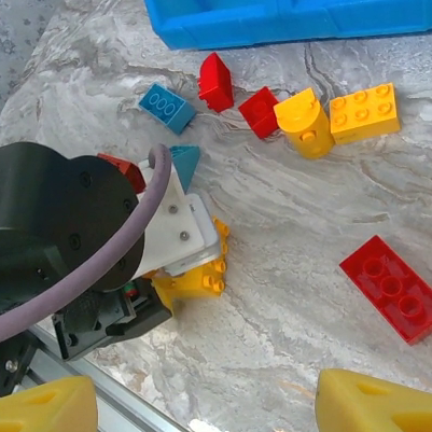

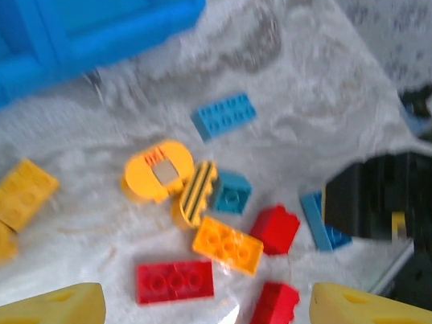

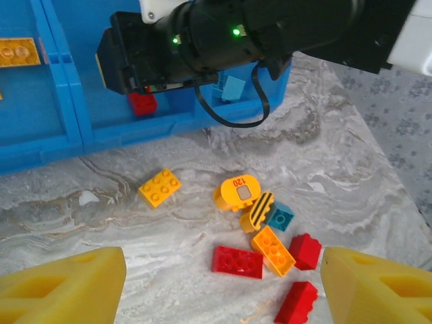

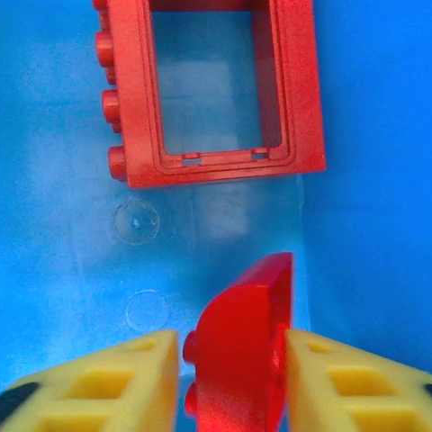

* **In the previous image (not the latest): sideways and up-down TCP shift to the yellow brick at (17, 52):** 10.1 inches left, 2.2 inches up
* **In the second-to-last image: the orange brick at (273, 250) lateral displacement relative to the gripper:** 2.8 inches right
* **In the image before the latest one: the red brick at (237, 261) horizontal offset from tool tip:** 0.8 inches right
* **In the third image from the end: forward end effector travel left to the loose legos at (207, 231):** 6.6 inches
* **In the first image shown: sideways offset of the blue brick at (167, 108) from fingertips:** 1.3 inches left
